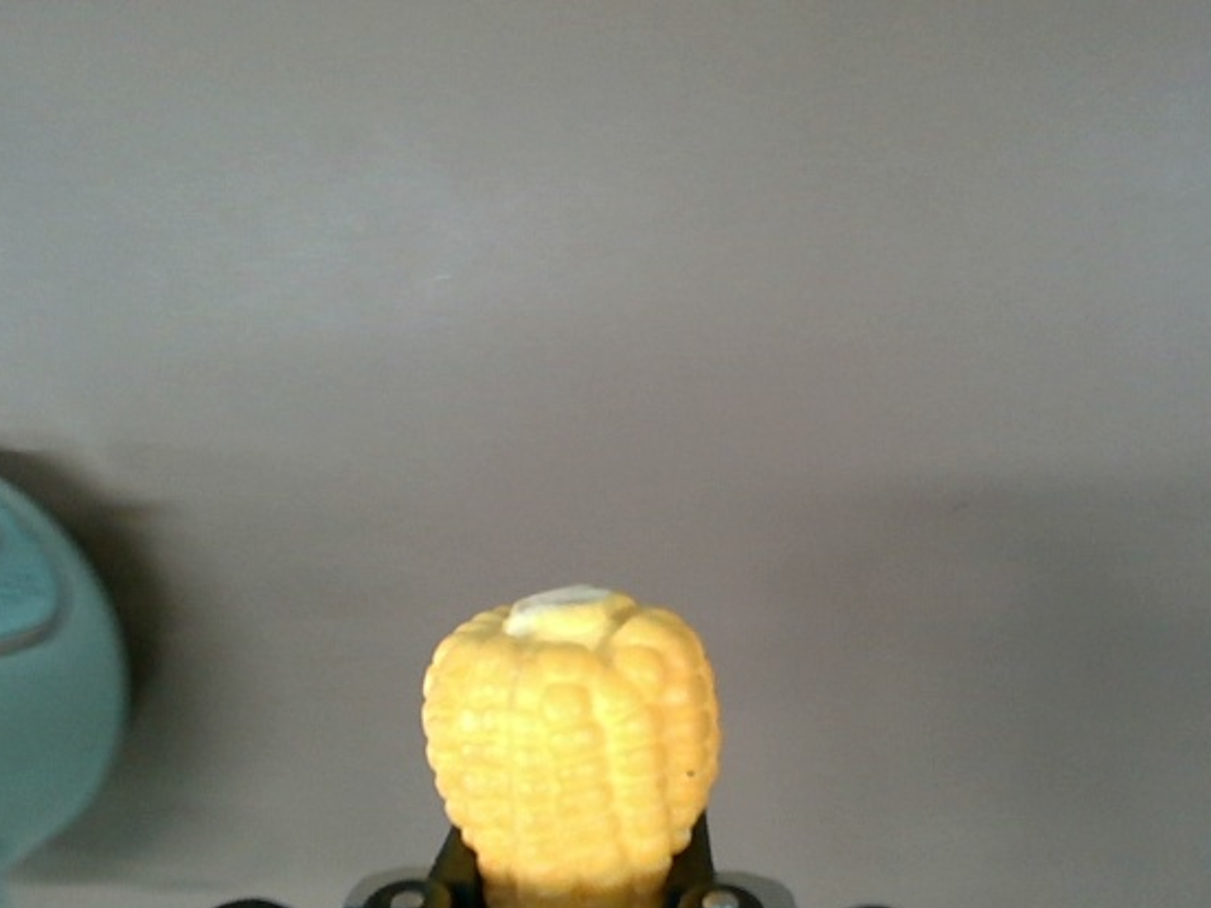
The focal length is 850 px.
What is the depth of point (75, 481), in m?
0.459
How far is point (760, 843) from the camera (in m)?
0.470
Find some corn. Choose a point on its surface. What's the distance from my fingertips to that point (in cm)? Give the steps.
Where the fingertips would meet: at (590, 838), depth ≈ 16.4 cm
Corn: at (569, 713), depth ≈ 12.2 cm
Forward = object depth - fingertip depth = 12.2 - 16.4 = -4.2 cm
Right of the fingertips ≈ 0.0 cm
Down from the fingertips ≈ -3.3 cm
Distance = √(forward² + right² + down²) = √((-4.2)² + 0.0² + (-3.3)²) = 5.3 cm
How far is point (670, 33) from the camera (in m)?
0.381
